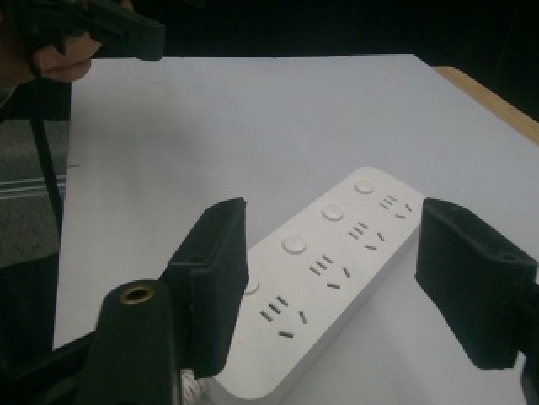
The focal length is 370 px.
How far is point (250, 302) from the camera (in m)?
0.201
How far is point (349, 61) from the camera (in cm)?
57.3
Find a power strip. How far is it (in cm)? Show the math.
Pixel: (320, 262)
Opposite edges: (255, 246), (346, 321)
Size in the image = √((346 − 255)² + (321 − 246)²) = 118 px
Physical size ≈ 7.1 cm
Distance from the camera = focal length × physical size ÷ size in the image = 370 × 7.1 ÷ 118 = 22.3 cm
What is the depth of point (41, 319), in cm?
28.7
